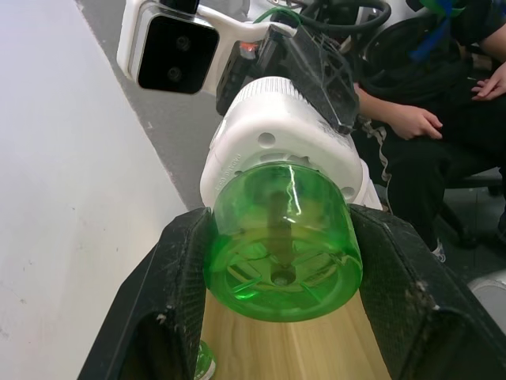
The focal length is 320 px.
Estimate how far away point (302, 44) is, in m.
0.131
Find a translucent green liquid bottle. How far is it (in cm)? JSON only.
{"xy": [283, 261], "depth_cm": 8.3}
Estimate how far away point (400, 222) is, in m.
0.083
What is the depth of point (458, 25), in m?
0.891
